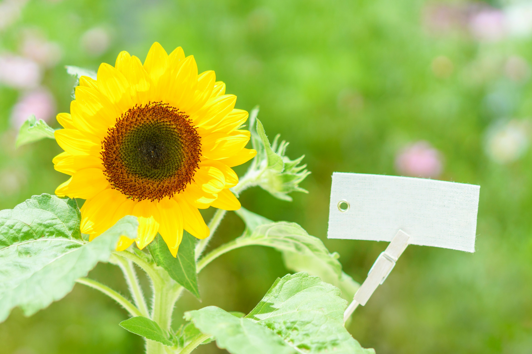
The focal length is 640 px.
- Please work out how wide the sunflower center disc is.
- around 5.0 cm
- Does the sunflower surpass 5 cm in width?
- yes
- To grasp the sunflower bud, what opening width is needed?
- around 4.1 cm
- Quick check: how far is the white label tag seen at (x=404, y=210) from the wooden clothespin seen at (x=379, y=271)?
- around 3.4 cm
